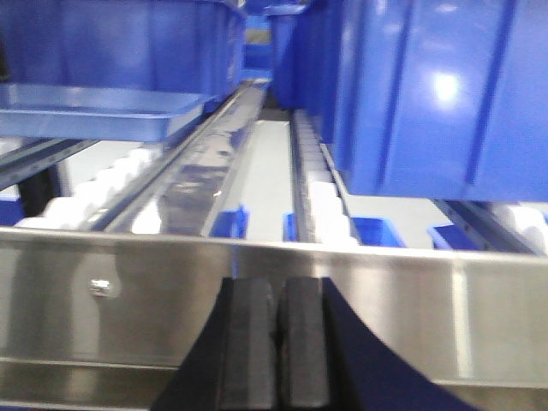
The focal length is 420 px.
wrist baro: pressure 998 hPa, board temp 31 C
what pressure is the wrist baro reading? 998 hPa
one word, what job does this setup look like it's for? conveying
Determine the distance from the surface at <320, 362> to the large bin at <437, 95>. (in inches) about 9.8 inches
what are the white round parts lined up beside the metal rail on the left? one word rollers
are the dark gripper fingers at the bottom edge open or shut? shut, or nearly so
